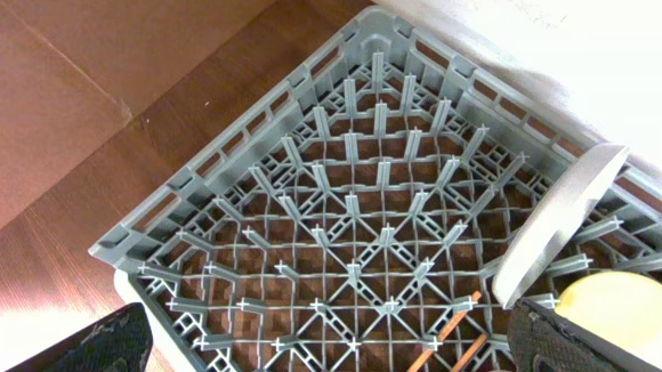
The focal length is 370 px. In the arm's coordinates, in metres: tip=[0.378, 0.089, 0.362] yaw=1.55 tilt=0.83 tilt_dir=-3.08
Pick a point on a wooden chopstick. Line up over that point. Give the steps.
Wooden chopstick: pixel (460, 315)
Where the gripper would land: (357, 332)
Gap right in the image ≈ 0.118 m
Gap up in the image ≈ 0.018 m
Image right, in the arm's axes = (cos(yaw), sin(yaw)) = (cos(1.55), sin(1.55)) = (0.021, 1.000)
Image up, in the arm's axes = (-sin(yaw), cos(yaw)) = (-1.000, 0.021)
Move = gap right × image right + gap up × image up = 0.118 × (0.021, 1.000) + 0.018 × (-1.000, 0.021) = (-0.016, 0.118) m
Target = tip + move = (0.378, 0.089) + (-0.016, 0.118) = (0.362, 0.207) m
Length of the move = √((-0.016)² + 0.118²) = 0.119 m
Lined up before moving (within 0.02 m)? 0.119 ≥ 0.02, so no
